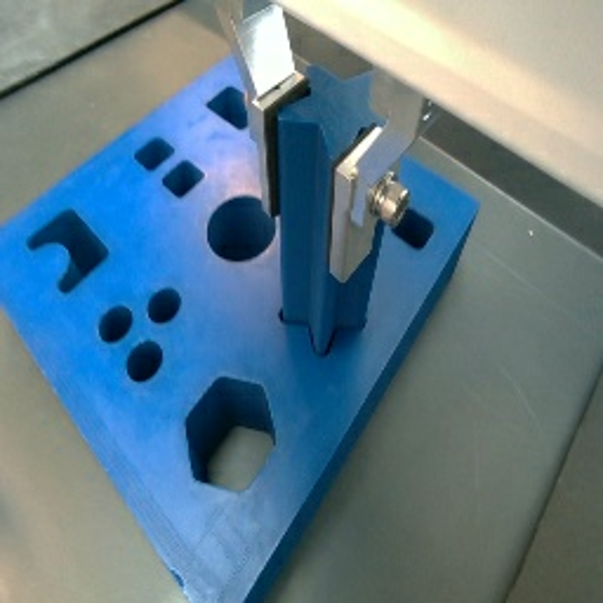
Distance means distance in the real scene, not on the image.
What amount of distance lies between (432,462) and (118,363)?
17.9 cm

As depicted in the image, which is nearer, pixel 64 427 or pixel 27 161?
pixel 64 427

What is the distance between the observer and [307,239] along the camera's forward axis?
154mm

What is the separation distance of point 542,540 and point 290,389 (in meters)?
0.139

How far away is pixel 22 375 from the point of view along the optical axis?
242 millimetres

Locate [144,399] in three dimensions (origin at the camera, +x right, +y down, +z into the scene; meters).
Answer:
(-0.073, 0.036, 0.179)

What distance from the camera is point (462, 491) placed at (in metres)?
0.206

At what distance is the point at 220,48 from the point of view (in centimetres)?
42.9

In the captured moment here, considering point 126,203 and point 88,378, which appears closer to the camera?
point 88,378

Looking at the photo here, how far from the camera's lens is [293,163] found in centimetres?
13.3

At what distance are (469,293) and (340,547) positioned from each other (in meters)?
0.163

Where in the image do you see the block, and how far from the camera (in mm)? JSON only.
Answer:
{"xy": [328, 462], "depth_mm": 166}

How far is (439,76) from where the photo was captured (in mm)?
73

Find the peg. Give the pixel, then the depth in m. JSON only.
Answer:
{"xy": [314, 260], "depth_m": 0.159}

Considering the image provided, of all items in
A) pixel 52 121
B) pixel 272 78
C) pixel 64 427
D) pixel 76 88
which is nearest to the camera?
pixel 272 78

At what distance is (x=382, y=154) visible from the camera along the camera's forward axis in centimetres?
10.6

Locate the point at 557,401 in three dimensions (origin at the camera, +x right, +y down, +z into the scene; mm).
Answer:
(165, 47, 229)

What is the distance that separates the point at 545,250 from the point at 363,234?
233 millimetres

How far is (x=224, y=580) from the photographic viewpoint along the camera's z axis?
0.144 m
